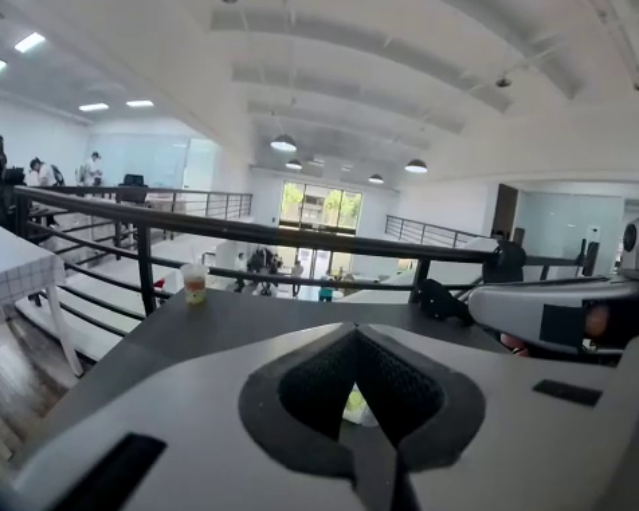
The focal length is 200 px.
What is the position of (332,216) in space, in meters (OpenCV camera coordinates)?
(0.452, -1.426, 7.375)

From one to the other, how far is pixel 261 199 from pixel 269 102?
3352 millimetres

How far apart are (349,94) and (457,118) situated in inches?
110.77

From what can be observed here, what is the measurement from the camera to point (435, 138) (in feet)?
15.958

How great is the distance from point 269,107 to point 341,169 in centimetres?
326.5

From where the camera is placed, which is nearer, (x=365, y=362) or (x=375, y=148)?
(x=365, y=362)

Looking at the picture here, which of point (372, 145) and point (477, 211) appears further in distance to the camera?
point (372, 145)

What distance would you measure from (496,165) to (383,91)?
309.4 cm

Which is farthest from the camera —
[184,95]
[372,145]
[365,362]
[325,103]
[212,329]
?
[372,145]

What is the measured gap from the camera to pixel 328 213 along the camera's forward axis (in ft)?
24.106

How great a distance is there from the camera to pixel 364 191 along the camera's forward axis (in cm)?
719.9

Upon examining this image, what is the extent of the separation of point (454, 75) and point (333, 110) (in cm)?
320.8

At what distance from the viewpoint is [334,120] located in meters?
5.038

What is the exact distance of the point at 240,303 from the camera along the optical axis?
30.16 inches

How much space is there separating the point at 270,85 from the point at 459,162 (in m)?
5.157

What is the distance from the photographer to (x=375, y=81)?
320.4 cm

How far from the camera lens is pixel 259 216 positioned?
7402 mm

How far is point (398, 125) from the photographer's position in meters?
4.635

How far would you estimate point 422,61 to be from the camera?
2.221m

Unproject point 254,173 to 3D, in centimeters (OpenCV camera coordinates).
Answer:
(-242.0, -288.4, 695.2)

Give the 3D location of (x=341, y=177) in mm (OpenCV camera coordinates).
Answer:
(767, -2855, 7076)

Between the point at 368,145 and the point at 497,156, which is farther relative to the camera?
the point at 368,145

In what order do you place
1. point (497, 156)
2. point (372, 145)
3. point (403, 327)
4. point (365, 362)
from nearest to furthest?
point (365, 362), point (403, 327), point (497, 156), point (372, 145)
